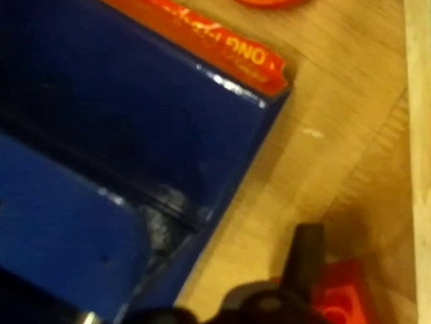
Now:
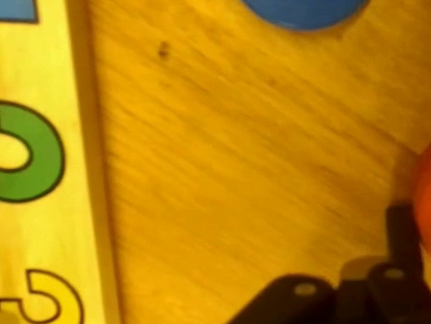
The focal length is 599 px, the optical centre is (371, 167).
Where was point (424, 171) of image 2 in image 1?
out of view
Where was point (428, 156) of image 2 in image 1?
out of view
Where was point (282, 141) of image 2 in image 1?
out of view
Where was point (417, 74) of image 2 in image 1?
out of view
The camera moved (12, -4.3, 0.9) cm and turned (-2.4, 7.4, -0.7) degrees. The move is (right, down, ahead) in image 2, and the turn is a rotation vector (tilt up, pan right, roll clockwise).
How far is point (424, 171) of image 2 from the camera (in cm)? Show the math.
Match in image 1: out of view, so can't triangulate
Depth by eye ≈ 15.6 cm
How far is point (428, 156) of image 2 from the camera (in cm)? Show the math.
Match in image 1: out of view, so can't triangulate
Depth by eye ≈ 16.0 cm
